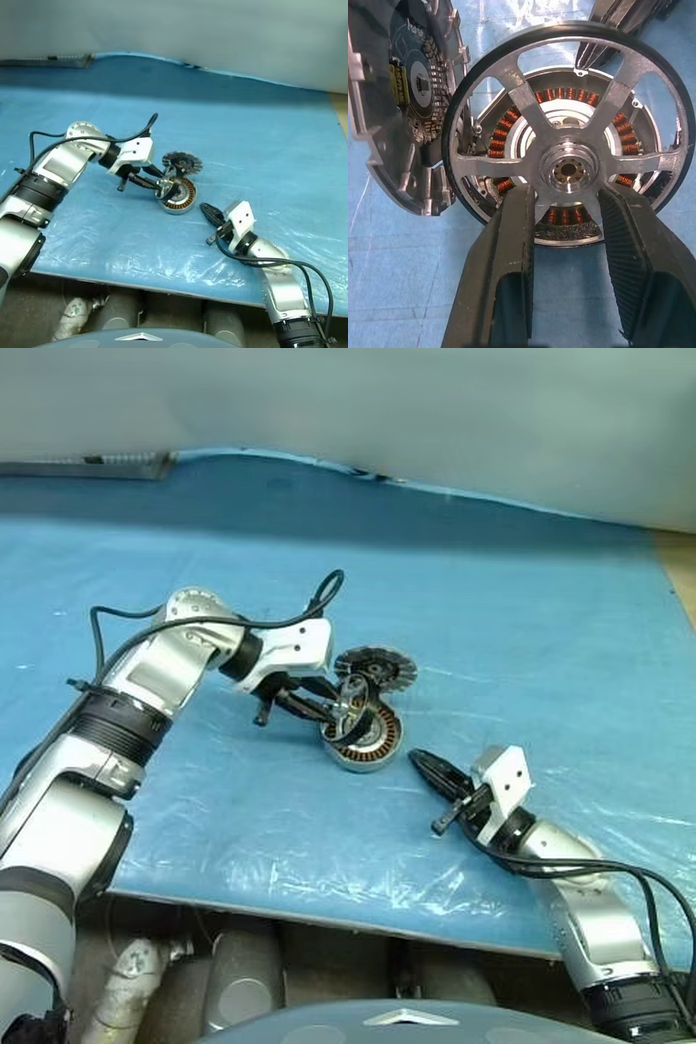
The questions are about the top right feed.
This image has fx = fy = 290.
[request] Depth estimate for the spoked rotor @ (569, 156), please. (in cm) Number only.
[reply] 9.4
[request] Which one is less deep in the scene, pixel (535, 153) or pixel (689, 238)?
[reply] pixel (535, 153)
[request] how far is the spoked rotor @ (569, 156) from pixel (438, 281) in real life
(in cm) Number only.
[reply] 11.3
[request] Is distance camera to pixel (484, 25) smaller than 45 centimetres?
[reply] Yes.
